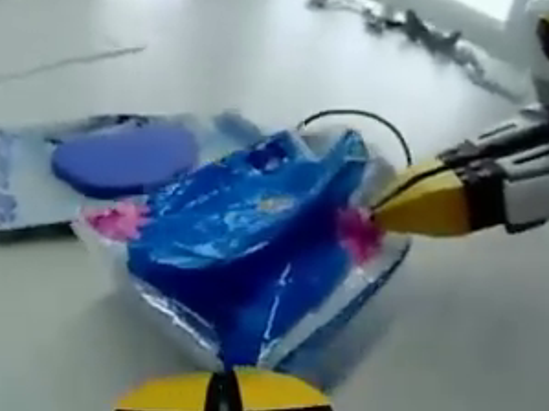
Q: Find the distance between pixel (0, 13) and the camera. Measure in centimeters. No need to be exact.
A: 54 centimeters
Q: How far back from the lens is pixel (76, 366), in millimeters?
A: 150 millimeters
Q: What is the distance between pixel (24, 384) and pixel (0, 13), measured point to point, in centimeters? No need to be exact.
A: 72 centimeters
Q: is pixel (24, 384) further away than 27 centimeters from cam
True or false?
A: false
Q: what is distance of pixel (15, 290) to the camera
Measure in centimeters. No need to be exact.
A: 17 centimeters
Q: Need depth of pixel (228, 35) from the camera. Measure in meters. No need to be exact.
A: 0.58 meters
